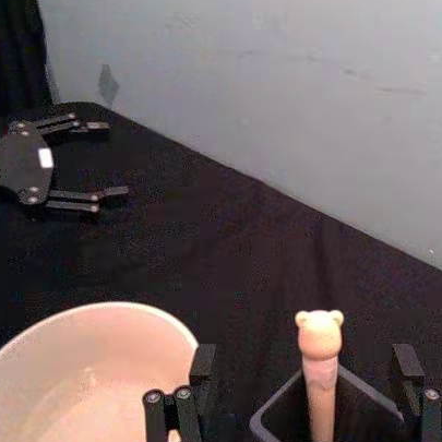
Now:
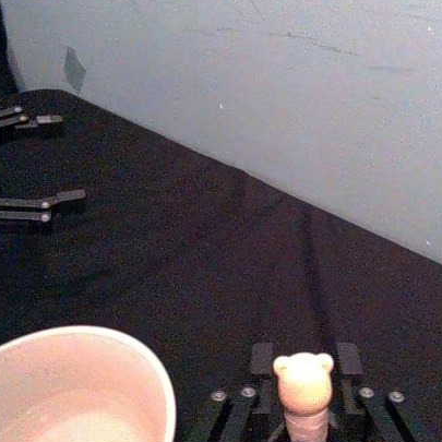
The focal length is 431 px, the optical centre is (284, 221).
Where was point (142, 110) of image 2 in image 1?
[169, 123]
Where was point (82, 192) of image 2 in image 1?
[125, 188]
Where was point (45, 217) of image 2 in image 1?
[94, 208]
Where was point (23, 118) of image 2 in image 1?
[76, 124]
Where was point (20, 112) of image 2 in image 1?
[73, 119]
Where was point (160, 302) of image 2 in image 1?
[185, 293]
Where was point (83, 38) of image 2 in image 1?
[119, 56]
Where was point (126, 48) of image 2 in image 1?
[158, 66]
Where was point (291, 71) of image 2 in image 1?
[310, 90]
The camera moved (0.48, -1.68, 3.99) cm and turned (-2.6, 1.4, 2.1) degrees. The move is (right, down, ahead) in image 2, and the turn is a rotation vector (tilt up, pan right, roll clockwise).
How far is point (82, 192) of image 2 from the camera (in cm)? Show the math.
Match in image 1: (125, 188)
Lens distortion: small
Without the rotation = (125, 188) rotated by (2.6, -1.4, -2.1) degrees = (111, 174)
Parallax in x = 111 - 82 = 29 px
Pixels from centre = 111 - 284 = -173 px
Depth = (focal length × move right - pixels from centre × move ahead) / parallax = (431 × 0.48 - (-173) × 3.99) / 29 = (206.88 - (-690.27)) / 29 = 897.15 / 29 = 30.9 cm
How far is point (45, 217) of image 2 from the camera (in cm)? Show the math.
Match in image 1: (94, 208)
Lens distortion: small
Without the rotation = (94, 208) rotated by (2.6, -1.4, -2.1) degrees = (80, 195)
Parallax in x = 80 - 45 = 35 px
Pixels from centre = 80 - 284 = -204 px
Depth = (focal length × move right - pixels from centre × move ahead) / parallax = (431 × 0.48 - (-204) × 3.99) / 35 = (206.88 - (-813.96)) / 35 = 1020.84 / 35 = 29.2 cm
